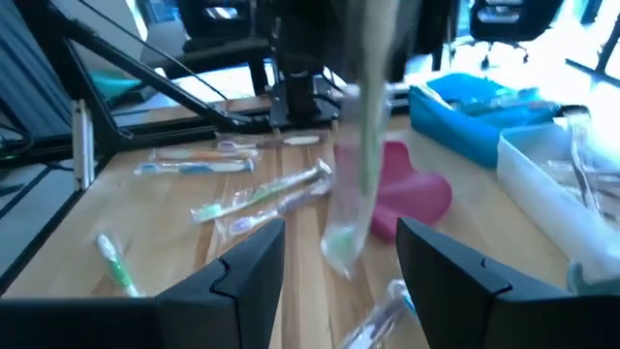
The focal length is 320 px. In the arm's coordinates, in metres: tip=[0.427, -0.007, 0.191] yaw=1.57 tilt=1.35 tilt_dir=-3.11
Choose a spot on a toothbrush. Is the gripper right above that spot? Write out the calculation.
Toothbrush: at (119, 271)
Going straight down, the gripper lands: below the picture
Gap right in the picture ~ -0.254 m
Gap up in the picture ~ 0.146 m
Picture right, in the arm's axes = (cos(yaw), sin(yaw)) = (cos(1.57), sin(1.57)) = (0.001, 1.000)
Picture up, in the arm's axes = (-sin(yaw), cos(yaw)) = (-1.000, 0.001)
Move = gap right * picture right + gap up * picture up = -0.254 * (0.001, 1.000) + 0.146 * (-1.000, 0.001) = (-0.146, -0.254) m
New position = tip + move = (0.427, -0.007) + (-0.146, -0.254) = (0.281, -0.261) m
Length of the move = sqrt((-0.146)**2 + (-0.254)**2) = 0.293 m
Lined up (within 0.02 m)? 0.293 >= 0.02, so no
